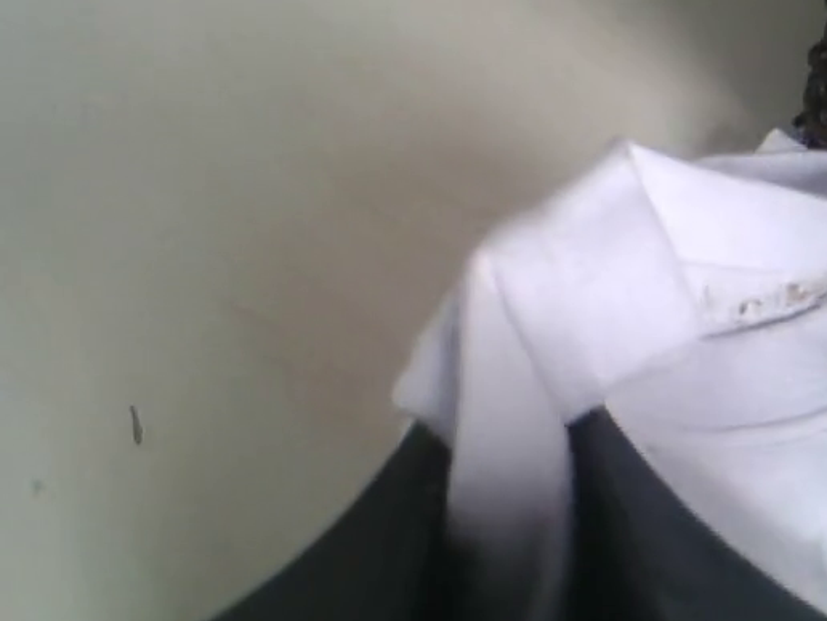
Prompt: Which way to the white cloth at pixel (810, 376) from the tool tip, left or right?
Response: right

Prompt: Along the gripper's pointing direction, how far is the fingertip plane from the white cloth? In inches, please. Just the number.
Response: 3.0

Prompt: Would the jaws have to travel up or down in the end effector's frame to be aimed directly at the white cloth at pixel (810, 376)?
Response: down

